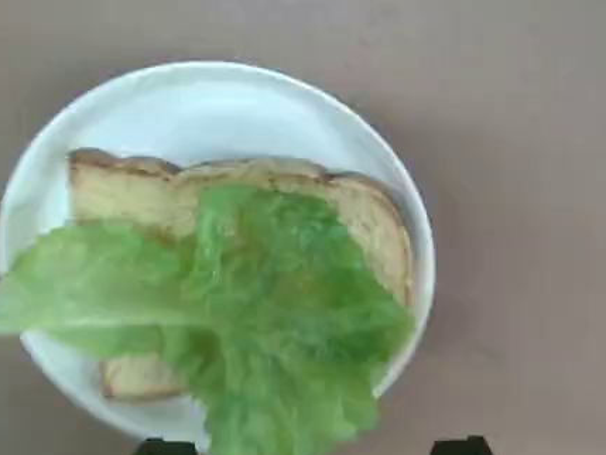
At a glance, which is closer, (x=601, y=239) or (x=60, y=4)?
(x=60, y=4)

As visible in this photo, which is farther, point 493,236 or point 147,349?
point 493,236

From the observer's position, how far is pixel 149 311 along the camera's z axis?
21.6 centimetres

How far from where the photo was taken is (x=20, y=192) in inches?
8.88

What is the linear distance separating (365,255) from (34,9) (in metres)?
0.159

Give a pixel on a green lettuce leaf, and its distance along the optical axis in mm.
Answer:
(264, 315), 221 mm

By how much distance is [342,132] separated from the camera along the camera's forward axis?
229mm

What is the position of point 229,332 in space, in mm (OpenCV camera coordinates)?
(-29, 42, 220)

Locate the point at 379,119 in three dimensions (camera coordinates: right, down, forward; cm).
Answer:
(3.3, -4.6, 23.9)

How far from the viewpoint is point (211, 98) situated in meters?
0.229

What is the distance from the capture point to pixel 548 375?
11.11 inches

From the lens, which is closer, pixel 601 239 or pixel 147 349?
pixel 147 349

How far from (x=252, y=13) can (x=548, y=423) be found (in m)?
0.262

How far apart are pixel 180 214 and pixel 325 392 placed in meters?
0.096

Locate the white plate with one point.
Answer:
[214, 108]

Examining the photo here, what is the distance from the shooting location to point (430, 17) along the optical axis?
0.741 ft

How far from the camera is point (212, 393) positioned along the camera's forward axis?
0.740 ft

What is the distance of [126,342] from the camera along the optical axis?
0.224 metres

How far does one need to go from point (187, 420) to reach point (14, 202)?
122 mm
